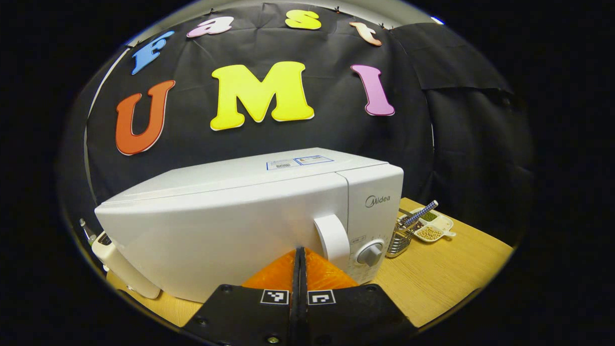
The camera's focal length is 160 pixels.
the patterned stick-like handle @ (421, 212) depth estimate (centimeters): 23.6
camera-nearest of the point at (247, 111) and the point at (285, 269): point at (285, 269)
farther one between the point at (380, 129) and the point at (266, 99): point at (380, 129)
